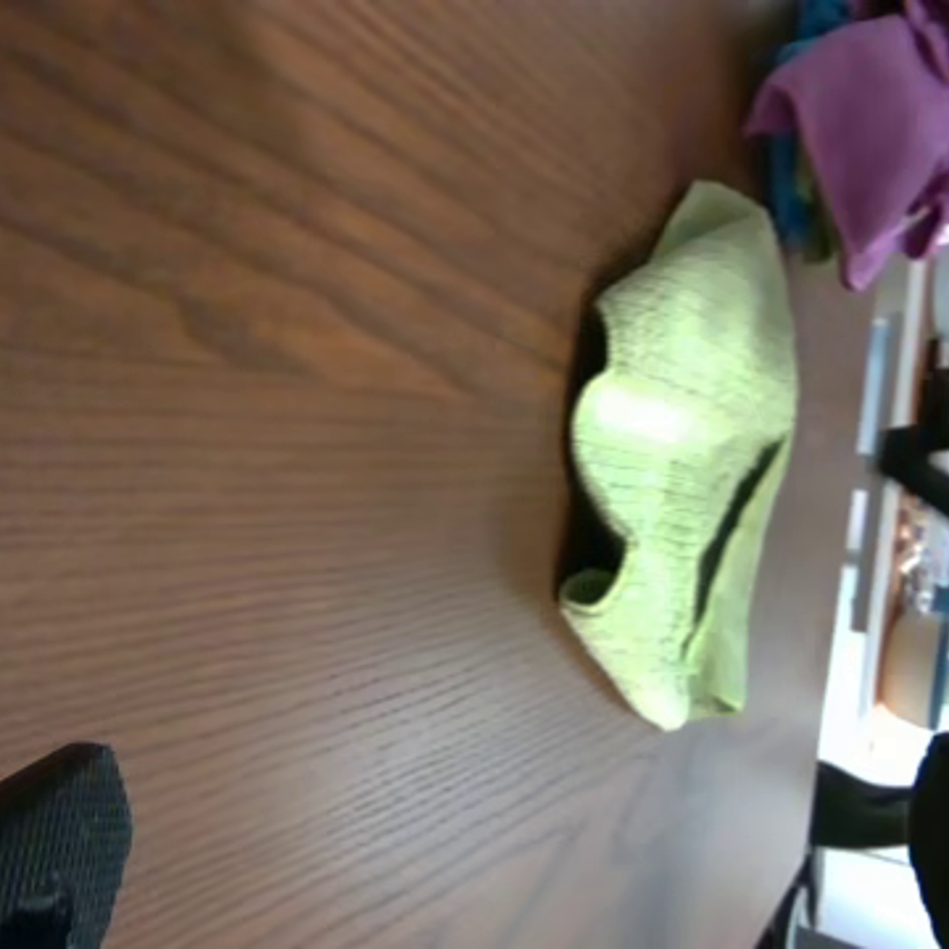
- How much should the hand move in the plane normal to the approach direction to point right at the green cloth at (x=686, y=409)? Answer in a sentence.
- To center the green cloth at (x=686, y=409) on the tool axis, the gripper moves 8.1 cm to the right and 6.7 cm down.
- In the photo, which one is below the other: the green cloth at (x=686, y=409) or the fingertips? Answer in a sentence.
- In the photo, the fingertips are below the green cloth at (x=686, y=409).
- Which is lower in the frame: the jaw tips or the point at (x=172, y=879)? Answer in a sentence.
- The point at (x=172, y=879) is lower in the frame.
